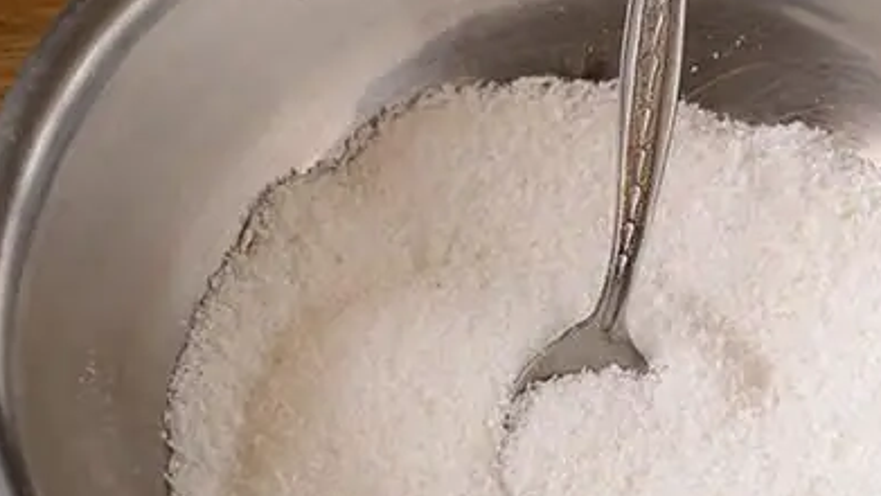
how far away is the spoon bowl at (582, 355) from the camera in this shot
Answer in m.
0.503

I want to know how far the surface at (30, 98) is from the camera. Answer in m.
0.459

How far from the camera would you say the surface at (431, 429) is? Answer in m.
0.491

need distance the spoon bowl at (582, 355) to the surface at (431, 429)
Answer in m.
0.034

